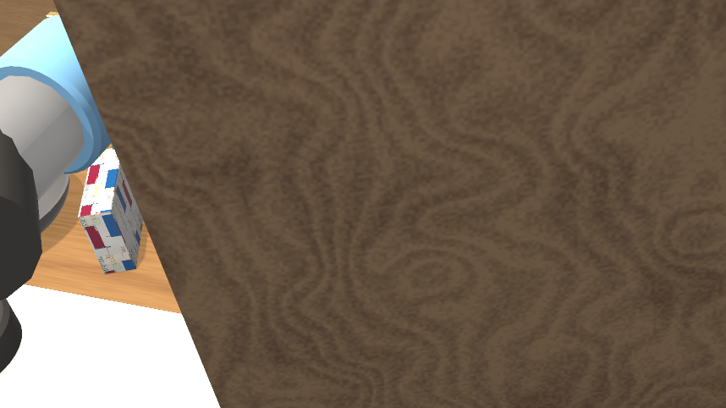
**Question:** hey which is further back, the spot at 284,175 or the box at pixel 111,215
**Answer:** The box at pixel 111,215 is deeper.

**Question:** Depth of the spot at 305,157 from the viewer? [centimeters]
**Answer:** Close to 24.6 cm.

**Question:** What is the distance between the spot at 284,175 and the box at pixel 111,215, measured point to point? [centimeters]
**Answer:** Roughly 64.0 cm in a straight line.

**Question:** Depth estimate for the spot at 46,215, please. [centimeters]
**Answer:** That's 91.8 cm.

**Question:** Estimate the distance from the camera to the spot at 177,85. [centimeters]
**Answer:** 23.0 cm, roughly.

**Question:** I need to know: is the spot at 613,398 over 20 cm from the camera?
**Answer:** Yes.

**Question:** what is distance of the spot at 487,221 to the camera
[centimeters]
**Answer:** 26.4 cm, roughly.

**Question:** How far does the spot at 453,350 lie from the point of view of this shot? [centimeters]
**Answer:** 29.7 cm, roughly.

